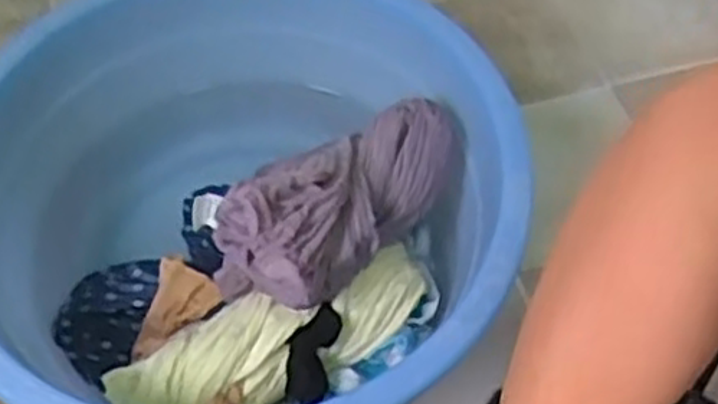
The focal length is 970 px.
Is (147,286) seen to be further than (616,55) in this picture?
No

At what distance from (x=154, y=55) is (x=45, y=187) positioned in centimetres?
12.4

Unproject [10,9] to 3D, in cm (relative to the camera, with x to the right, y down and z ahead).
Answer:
(-32.1, -17.8, 90.5)

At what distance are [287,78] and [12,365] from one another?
1.031 feet

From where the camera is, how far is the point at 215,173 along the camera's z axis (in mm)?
758

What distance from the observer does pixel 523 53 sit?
34.85 inches

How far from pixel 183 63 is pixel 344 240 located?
22.9 centimetres

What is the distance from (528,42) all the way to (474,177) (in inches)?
11.05

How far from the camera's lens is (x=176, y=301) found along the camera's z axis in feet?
2.118

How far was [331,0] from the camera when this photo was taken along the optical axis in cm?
69.6

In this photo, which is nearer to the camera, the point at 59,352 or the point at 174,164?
the point at 59,352

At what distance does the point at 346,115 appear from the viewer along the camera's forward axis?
2.461ft

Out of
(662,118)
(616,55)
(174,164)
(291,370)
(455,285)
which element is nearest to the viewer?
(662,118)

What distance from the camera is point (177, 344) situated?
0.592 meters

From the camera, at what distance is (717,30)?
0.900 meters

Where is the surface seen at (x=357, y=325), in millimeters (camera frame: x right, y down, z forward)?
(-1, 78, 611)

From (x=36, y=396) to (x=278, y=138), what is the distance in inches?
12.29

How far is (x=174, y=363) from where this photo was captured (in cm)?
59.0

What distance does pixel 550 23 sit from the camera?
898 mm

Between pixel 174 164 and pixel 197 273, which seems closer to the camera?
pixel 197 273

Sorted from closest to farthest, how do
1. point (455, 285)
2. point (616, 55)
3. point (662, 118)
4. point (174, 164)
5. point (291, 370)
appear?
point (662, 118), point (291, 370), point (455, 285), point (174, 164), point (616, 55)

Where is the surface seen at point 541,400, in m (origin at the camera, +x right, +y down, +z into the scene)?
(0.071, 0.077, 0.372)

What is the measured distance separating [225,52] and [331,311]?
0.776 feet
